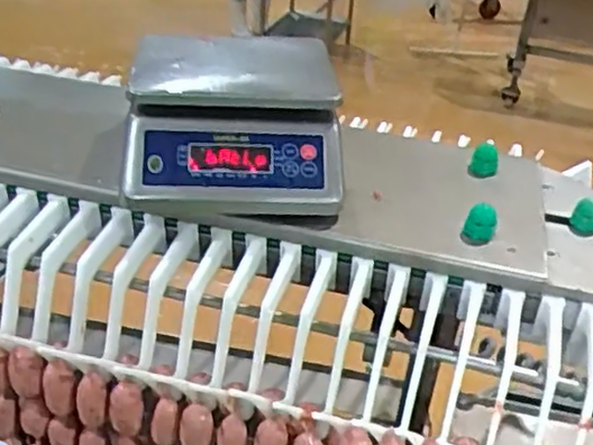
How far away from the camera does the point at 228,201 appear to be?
2.404ft

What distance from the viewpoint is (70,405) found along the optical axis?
0.733m

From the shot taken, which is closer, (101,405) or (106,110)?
(101,405)

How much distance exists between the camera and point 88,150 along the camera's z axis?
0.855 metres

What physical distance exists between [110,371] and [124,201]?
0.574 ft

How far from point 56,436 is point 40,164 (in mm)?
292

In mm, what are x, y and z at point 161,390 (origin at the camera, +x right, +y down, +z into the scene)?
(-133, 164, 705)

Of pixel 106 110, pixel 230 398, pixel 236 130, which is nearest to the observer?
pixel 230 398

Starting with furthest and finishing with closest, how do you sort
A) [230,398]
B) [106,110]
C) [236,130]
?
[106,110]
[236,130]
[230,398]

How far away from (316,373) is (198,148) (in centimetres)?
53.5

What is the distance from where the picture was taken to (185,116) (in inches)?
29.41

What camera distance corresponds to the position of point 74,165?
2.614 ft

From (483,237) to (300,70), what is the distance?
28.8 cm

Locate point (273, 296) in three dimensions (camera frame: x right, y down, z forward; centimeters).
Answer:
(-2.2, 7.1, 69.9)

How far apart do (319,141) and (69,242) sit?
11.22 inches

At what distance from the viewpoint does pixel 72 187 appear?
2.579 feet

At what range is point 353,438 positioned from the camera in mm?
671

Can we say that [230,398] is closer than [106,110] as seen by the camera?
Yes

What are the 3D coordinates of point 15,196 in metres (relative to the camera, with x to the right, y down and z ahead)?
(-0.316, -0.030, 0.806)

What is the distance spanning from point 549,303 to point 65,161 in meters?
0.541

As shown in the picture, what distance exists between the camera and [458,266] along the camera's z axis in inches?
28.36

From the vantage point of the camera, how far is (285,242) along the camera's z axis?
0.746m
